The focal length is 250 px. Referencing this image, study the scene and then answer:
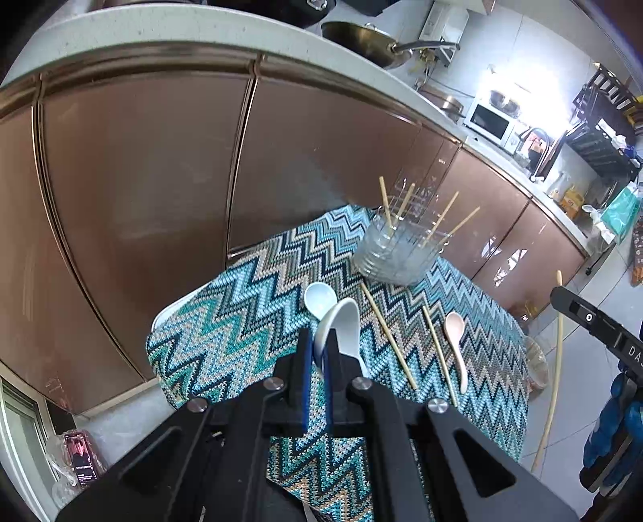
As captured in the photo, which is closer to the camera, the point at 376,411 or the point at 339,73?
the point at 376,411

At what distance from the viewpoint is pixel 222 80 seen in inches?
8.02

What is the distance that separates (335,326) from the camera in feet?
0.389

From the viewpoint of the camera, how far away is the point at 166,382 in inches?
8.64

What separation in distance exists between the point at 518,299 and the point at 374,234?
3.917 ft

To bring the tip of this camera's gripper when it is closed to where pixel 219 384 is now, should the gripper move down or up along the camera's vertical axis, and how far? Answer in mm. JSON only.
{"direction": "down", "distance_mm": 86}

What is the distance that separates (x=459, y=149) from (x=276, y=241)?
3.696ft

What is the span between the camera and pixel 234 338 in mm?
271

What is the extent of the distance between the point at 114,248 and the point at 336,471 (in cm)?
37.6

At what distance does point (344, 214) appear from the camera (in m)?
0.568

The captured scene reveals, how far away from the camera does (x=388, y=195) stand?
762 mm

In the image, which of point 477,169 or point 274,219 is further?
point 477,169

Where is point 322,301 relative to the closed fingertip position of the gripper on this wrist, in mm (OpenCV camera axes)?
(6, 8, 207)

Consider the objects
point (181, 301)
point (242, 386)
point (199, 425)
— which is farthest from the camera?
point (181, 301)

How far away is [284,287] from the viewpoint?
35.5 centimetres

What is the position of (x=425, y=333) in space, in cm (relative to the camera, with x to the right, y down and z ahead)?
(18.0, 10.5, 37.5)

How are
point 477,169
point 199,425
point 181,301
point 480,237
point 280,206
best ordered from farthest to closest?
point 480,237 → point 477,169 → point 280,206 → point 181,301 → point 199,425

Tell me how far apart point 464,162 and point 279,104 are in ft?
3.665

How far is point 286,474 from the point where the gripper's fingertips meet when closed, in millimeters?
175

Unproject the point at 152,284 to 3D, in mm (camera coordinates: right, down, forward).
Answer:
(-267, 23, 334)

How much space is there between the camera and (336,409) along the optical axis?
69 mm

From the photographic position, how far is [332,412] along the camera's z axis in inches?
2.66

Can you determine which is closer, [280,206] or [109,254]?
[109,254]

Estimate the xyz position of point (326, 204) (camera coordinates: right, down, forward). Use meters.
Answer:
(0.018, -0.149, 0.548)

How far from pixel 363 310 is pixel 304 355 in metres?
0.286

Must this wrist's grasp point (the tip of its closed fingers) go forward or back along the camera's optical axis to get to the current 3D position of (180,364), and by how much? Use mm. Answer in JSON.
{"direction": "forward", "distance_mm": 94}

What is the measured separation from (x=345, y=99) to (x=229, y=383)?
45.3cm
